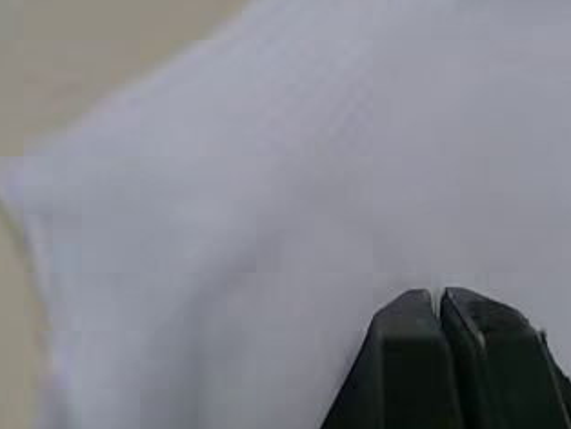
what is distance of point (400, 173) to the camera
Report lengths in m. Answer: 0.111
Point (319, 60) is how far from the camera in m? Answer: 0.121
What's the camera's distance to point (455, 355) in m? Answer: 0.074
In the actual world, point (400, 173) is how far from point (455, 355) in m? Answer: 0.043
What's the z-distance of point (555, 166) from the camera in m? Answer: 0.120
Find the distance between point (408, 199) and the camera. Report lengths in m. Answer: 0.109
